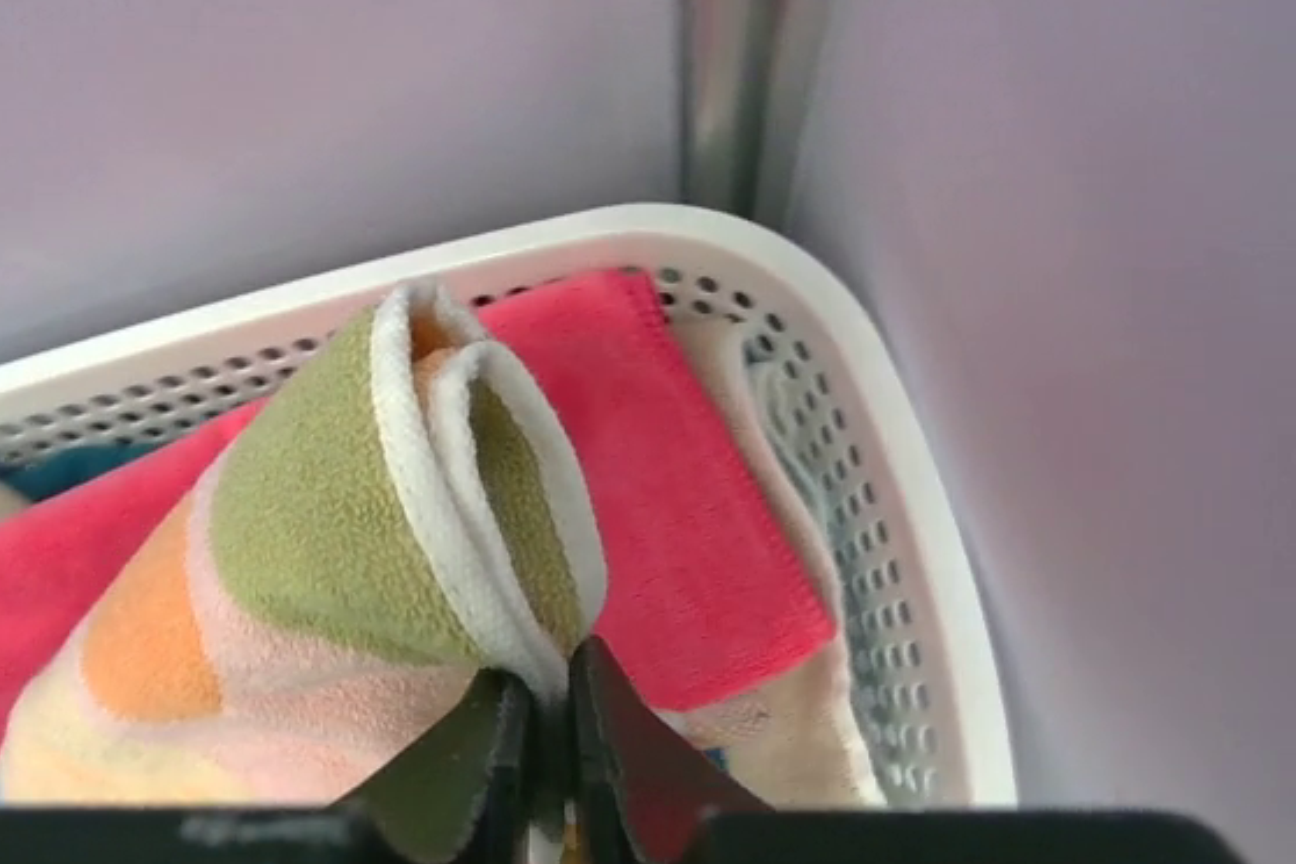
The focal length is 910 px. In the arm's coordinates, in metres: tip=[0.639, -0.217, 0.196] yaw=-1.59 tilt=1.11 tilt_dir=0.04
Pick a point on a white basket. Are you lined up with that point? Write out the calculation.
White basket: at (142, 382)
Spot straight below the gripper: (551, 655)
Error right in the picture: about -0.142 m
Error up in the picture: about 0.097 m
Picture right, in the arm's axes = (cos(yaw), sin(yaw)) = (cos(-1.59), sin(-1.59)) = (-0.019, -1.000)
Picture up, in the arm's axes = (-sin(yaw), cos(yaw)) = (1.000, -0.019)
Move = error right * picture right + error up * picture up = -0.142 * (-0.019, -1.000) + 0.097 * (1.000, -0.019) = (0.100, 0.140) m
Goal = tip + move = (0.639, -0.217) + (0.100, 0.140) = (0.739, -0.077) m
Distance to move = sqrt(0.100^2 + 0.140^2) = 0.172 m
Lined up (within 0.02 m)? 0.172 >= 0.02, so no
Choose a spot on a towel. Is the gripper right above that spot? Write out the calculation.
Towel: at (391, 540)
Spot straight below the gripper: (551, 655)
Error right in the picture: about -0.015 m
Error up in the picture: about 0.011 m
Picture right, in the arm's axes = (cos(yaw), sin(yaw)) = (cos(-1.59), sin(-1.59)) = (-0.019, -1.000)
Picture up, in the arm's axes = (-sin(yaw), cos(yaw)) = (1.000, -0.019)
Move = error right * picture right + error up * picture up = -0.015 * (-0.019, -1.000) + 0.011 * (1.000, -0.019) = (0.011, 0.015) m
Goal = tip + move = (0.639, -0.217) + (0.011, 0.015) = (0.650, -0.202) m
Distance to move = sqrt(0.011^2 + 0.015^2) = 0.019 m
Lined up (within 0.02 m)? 0.019 < 0.02, so yes
